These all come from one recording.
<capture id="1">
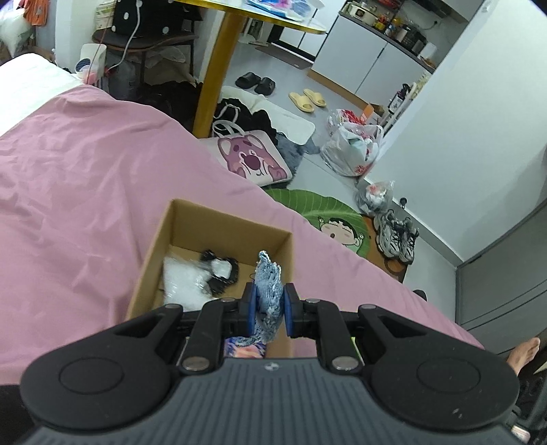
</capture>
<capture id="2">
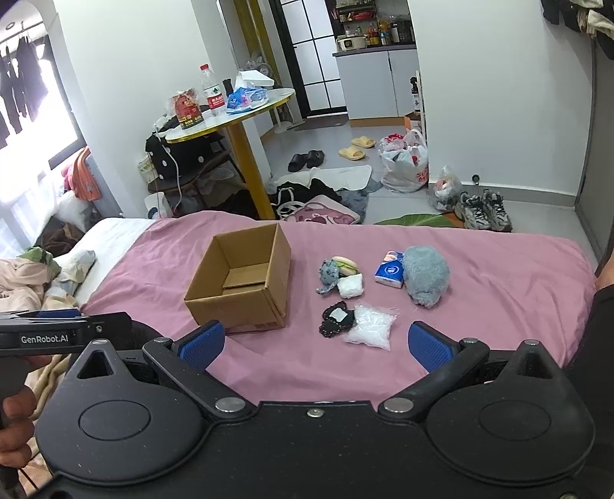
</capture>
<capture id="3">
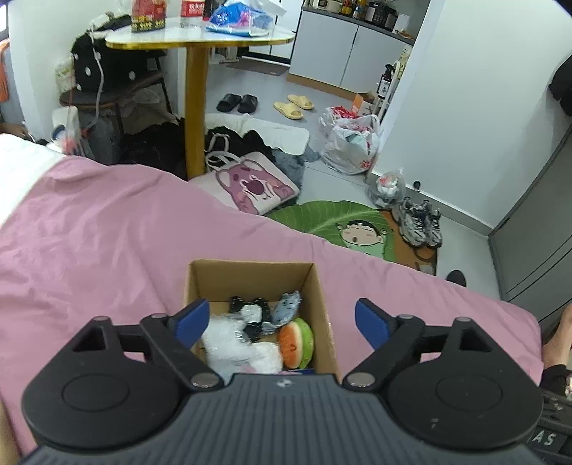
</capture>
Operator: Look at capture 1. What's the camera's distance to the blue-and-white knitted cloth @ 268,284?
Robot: 13 cm
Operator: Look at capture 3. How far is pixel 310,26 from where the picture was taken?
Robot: 166 cm
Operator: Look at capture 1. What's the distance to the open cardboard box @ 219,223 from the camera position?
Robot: 29 cm
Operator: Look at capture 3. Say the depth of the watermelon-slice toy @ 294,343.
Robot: 28 cm
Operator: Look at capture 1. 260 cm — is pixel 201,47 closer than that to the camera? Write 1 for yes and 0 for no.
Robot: 1
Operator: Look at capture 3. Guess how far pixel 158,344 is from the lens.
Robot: 7 cm
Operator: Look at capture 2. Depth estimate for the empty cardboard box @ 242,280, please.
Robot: 58 cm
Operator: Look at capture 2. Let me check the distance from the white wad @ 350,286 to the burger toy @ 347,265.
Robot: 4 cm
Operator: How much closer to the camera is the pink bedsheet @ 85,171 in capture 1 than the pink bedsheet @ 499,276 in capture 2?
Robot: 9 cm
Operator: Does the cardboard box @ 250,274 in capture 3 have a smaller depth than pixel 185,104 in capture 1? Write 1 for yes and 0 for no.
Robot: 1
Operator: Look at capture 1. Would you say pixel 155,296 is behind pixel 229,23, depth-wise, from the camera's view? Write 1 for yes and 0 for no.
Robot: 0
